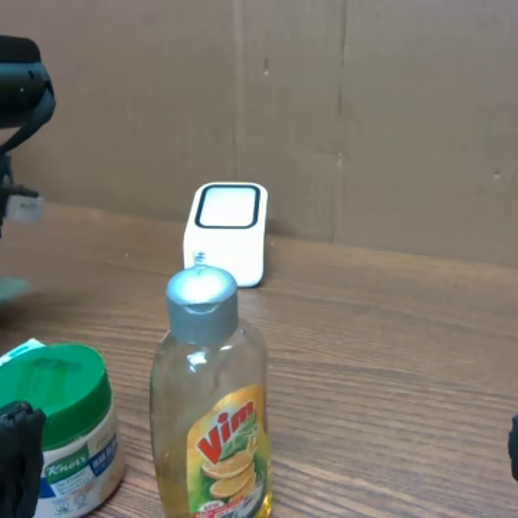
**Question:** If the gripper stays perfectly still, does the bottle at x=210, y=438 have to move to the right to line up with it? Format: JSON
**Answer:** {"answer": true}

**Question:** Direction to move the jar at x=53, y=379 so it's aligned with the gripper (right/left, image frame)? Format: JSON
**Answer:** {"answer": "right"}

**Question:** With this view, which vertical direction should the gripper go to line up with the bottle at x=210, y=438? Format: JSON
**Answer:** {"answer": "down"}

